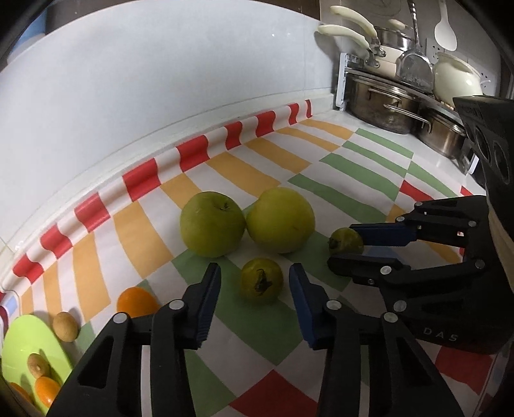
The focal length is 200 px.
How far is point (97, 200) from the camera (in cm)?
16.9
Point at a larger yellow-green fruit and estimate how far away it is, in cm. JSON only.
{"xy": [281, 219], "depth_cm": 12.8}
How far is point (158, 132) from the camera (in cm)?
21.2
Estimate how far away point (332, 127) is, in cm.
32.7
